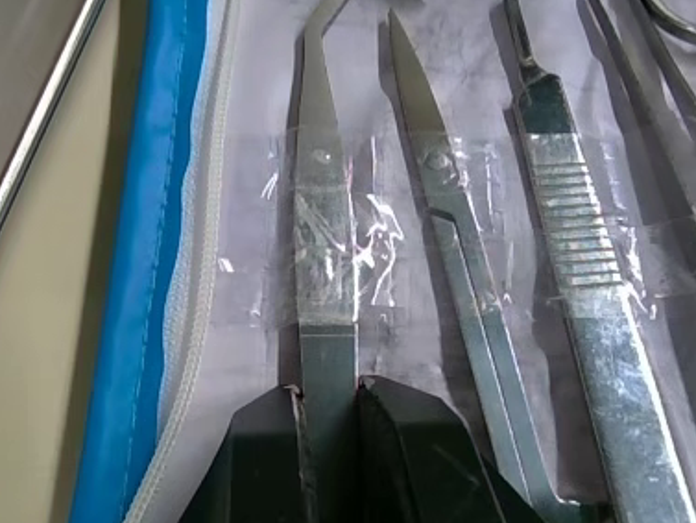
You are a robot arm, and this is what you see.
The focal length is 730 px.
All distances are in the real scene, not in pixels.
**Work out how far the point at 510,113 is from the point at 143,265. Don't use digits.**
seven centimetres

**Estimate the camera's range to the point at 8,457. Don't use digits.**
ten centimetres

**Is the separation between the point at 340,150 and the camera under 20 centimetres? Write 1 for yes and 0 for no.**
1

